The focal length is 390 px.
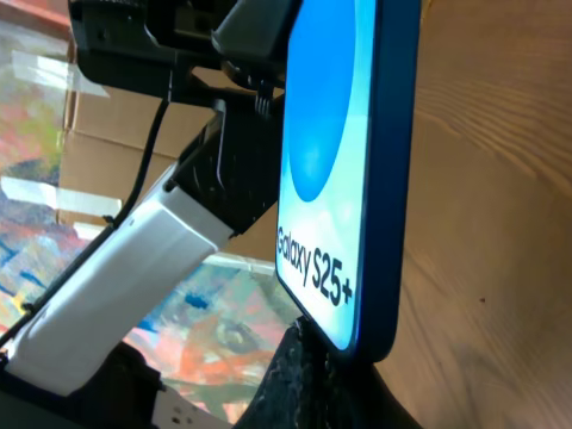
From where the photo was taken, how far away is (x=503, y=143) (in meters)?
0.46

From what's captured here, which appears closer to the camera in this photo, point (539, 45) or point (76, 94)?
point (539, 45)

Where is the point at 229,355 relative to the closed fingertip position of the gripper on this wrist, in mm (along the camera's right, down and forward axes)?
(-160, 357, 988)

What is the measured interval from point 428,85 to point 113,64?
0.59 meters

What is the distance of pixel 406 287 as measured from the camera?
0.58 metres

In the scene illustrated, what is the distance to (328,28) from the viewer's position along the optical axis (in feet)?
0.27

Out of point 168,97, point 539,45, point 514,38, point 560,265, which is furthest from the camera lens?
point 514,38

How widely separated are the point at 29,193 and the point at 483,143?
872mm

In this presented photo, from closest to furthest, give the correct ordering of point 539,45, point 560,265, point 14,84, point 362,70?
point 362,70 → point 560,265 → point 539,45 → point 14,84

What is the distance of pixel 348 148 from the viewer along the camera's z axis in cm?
6.7

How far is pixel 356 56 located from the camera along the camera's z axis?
6.4 cm

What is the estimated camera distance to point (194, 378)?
1.10 m

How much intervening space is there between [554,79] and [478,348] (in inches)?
12.22

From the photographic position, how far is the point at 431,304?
516mm

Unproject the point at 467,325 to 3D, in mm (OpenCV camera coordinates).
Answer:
(216, 132, 444)

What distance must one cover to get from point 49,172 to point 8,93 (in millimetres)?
161

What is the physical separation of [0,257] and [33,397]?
769 millimetres

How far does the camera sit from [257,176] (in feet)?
0.76

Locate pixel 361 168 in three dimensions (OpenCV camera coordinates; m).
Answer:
(0.012, -0.007, 0.061)

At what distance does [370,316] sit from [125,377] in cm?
35.6

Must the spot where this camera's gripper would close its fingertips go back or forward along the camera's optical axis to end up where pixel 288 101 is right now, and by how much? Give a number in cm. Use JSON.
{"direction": "forward", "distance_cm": 2.4}

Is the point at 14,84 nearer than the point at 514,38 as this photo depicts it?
No

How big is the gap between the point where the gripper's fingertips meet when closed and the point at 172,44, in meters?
0.13

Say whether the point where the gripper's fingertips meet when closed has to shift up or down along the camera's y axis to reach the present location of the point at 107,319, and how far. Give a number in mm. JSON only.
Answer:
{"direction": "down", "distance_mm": 38}

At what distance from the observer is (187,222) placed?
0.24m

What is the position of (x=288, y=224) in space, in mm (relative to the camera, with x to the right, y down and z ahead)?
(1, 3, 110)

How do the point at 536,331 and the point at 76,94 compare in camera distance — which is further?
the point at 76,94
